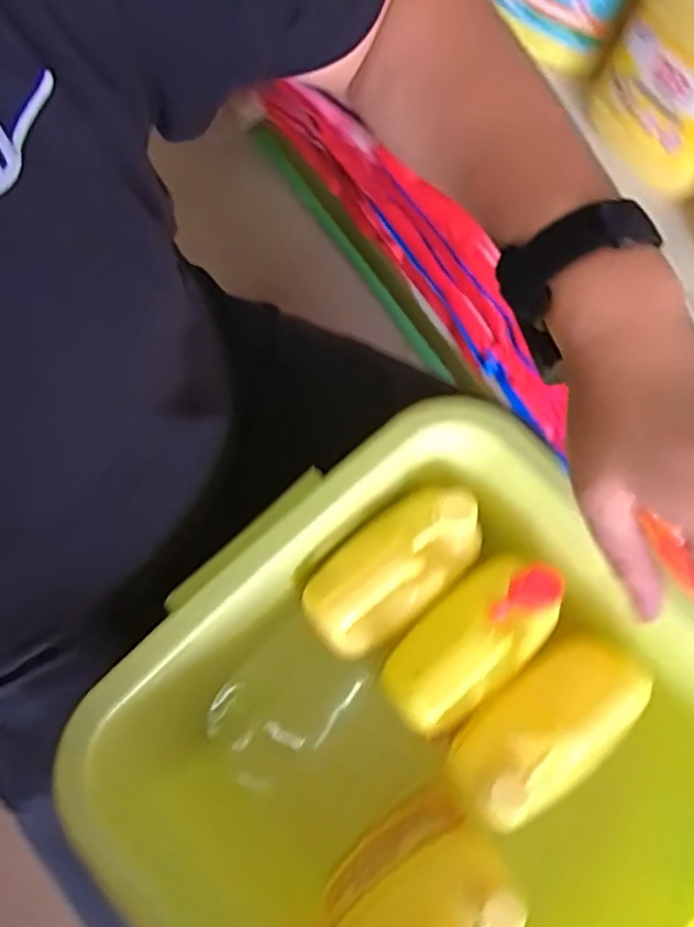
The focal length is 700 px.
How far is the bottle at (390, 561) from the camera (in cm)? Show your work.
Edges: (318, 637), (474, 496)
Actual size ≈ 15.3 cm
Size in the image = √((474 − 318)² + (637 − 496)²) = 210 px
Distance from the camera = focal length × actual size ÷ size in the image = 700 × 15.3 ÷ 210 = 51.0 cm
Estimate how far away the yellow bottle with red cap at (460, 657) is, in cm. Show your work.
Edges: (397, 711), (554, 567)
Actual size ≈ 14.8 cm
Size in the image = √((554 − 397)² + (711 − 567)²) = 213 px
Distance from the camera = focal length × actual size ÷ size in the image = 700 × 14.8 ÷ 213 = 48.6 cm
